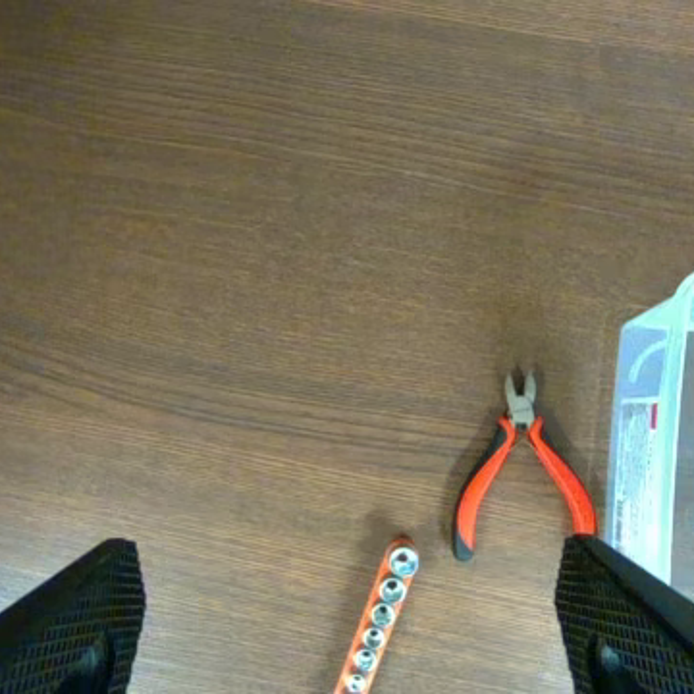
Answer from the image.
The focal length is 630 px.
If the robot grabbed at the view's centre and missed the handle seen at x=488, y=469, on which side of the handle did that attempt land, left or right? Format: JSON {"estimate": "left"}
If this photo were placed immediately to the left of another photo, would the handle be closer to the join than to this photo's outer edge? Format: JSON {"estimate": "yes"}
